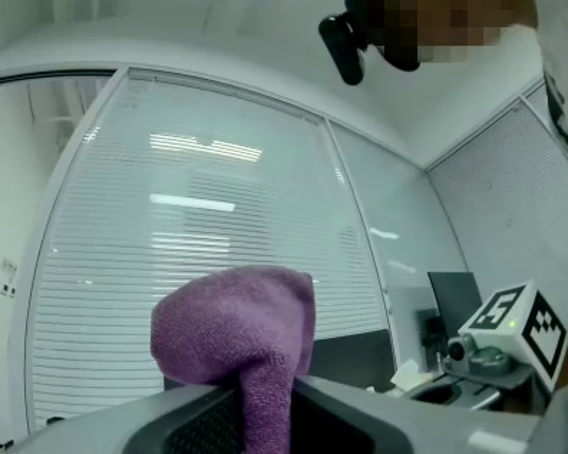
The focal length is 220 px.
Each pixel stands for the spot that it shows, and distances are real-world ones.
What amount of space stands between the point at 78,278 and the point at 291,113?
4.494ft

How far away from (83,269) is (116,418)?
626 millimetres

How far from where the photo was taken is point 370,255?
0.973 m

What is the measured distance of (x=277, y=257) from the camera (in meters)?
0.741

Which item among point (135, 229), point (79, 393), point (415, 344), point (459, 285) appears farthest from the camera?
point (459, 285)

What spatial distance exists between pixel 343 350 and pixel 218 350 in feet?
2.162

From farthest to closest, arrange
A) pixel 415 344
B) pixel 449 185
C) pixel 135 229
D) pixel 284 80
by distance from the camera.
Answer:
1. pixel 449 185
2. pixel 284 80
3. pixel 415 344
4. pixel 135 229

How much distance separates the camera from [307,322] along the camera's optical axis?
11.2 cm

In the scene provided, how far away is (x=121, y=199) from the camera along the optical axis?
23.09 inches

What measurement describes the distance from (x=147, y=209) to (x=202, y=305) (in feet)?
2.140

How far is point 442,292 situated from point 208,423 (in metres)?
1.132

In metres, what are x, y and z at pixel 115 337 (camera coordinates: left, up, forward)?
(0.420, -0.258, 0.398)

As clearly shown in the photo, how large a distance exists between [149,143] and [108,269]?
0.518m

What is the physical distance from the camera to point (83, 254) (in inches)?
17.95

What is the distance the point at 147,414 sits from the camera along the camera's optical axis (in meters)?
0.046

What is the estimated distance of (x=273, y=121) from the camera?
119.5cm

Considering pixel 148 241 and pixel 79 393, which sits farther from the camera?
pixel 148 241

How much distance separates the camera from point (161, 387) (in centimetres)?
38.5

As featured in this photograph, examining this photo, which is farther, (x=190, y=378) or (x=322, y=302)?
(x=322, y=302)

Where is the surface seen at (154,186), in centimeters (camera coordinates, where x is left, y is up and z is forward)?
(42.8, 15.0, 66.4)

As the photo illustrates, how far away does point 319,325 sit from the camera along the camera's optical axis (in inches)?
26.65

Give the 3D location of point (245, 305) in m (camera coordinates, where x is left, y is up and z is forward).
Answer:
(0.018, -0.038, 0.098)

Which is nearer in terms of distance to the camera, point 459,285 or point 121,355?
point 121,355
